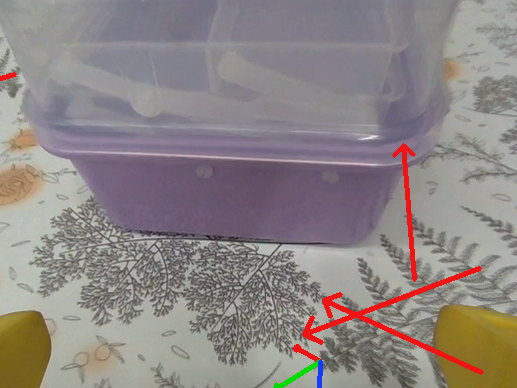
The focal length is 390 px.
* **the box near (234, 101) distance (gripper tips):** 7.1 centimeters.
